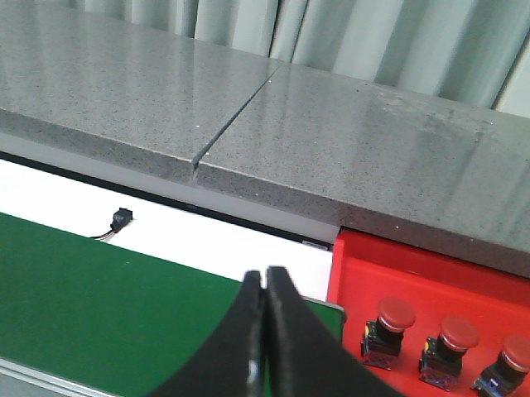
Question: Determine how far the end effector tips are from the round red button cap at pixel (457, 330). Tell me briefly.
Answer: The round red button cap at pixel (457, 330) sits 367 mm from the gripper's fingertips.

